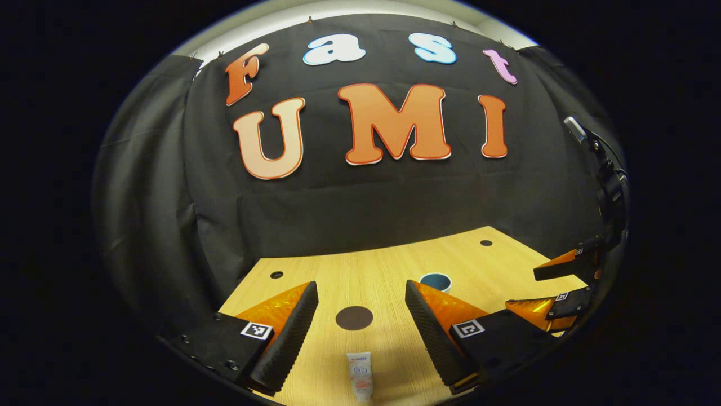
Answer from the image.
Say whether the point at (326,86) is located less than 300 millimetres from the camera that shot this. Answer yes or no. no
Find the distance between the point at (403,223) and the camera. (in millimeters) 670
Which is the far one, the point at (490,254) or the point at (463,287)? point at (490,254)
If you stretched a string from the point at (463,287) straight to the point at (326,86), how long would it be? (in millimeters) 834
Distance of the point at (272,149) from the lens? (in millimeters) 559
